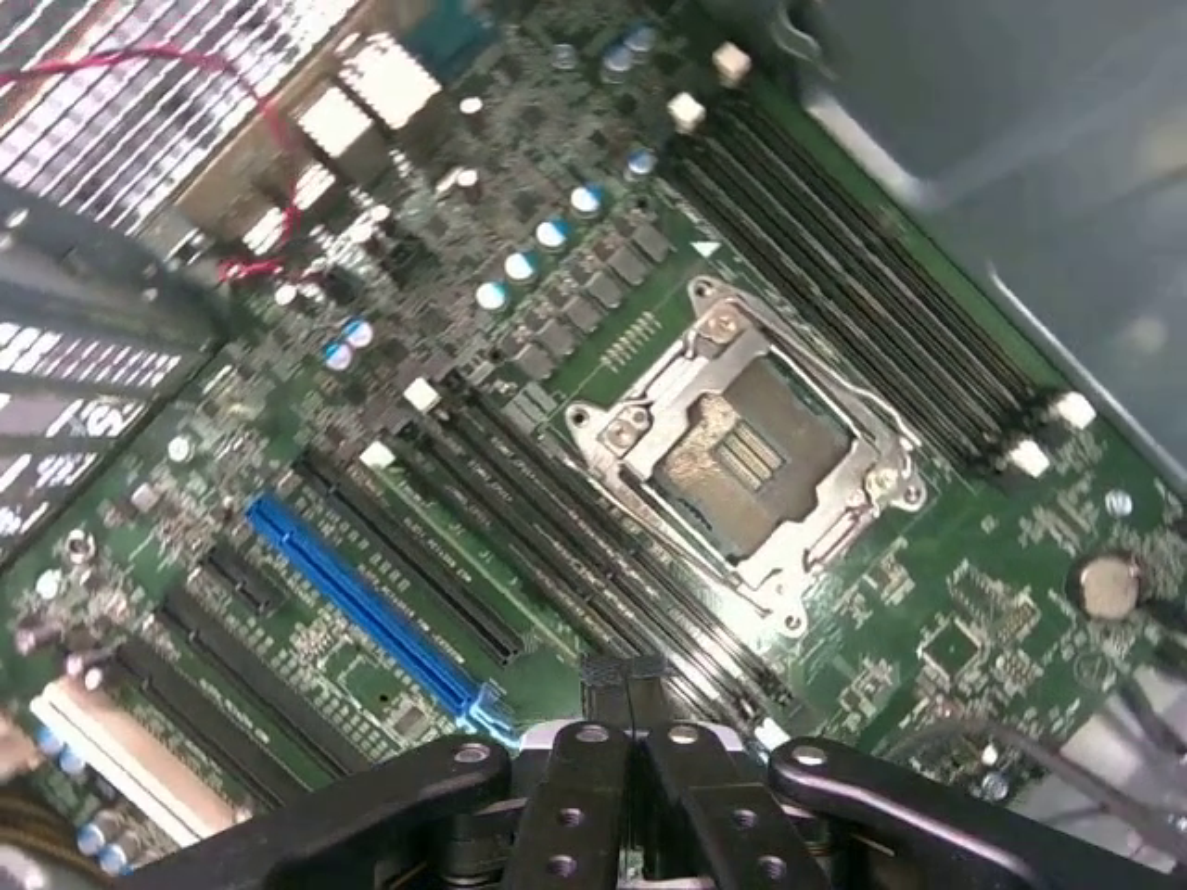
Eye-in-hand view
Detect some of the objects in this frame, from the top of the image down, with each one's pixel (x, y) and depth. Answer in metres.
cylindrical capacitor: [618, 60]; 0.221 m
cylindrical capacitor: [472, 110]; 0.215 m
black PCIe slot: [740, 112]; 0.225 m
cylindrical capacitor: [468, 180]; 0.215 m
black PCIe slot: [750, 230]; 0.227 m
black PCIe slot: [939, 325]; 0.232 m
cylindrical capacitor: [338, 356]; 0.218 m
blue PCIe slot: [269, 518]; 0.217 m
black PCIe slot: [505, 520]; 0.225 m
black PCIe slot: [414, 560]; 0.218 m
black RAM slot: [221, 562]; 0.216 m
green motherboard: [303, 573]; 0.227 m
black PCIe slot: [663, 635]; 0.229 m
cylindrical capacitor: [32, 636]; 0.215 m
black PCIe slot: [242, 668]; 0.226 m
black PCIe slot: [158, 681]; 0.218 m
cylindrical capacitor: [99, 831]; 0.219 m
cylindrical capacitor: [119, 855]; 0.219 m

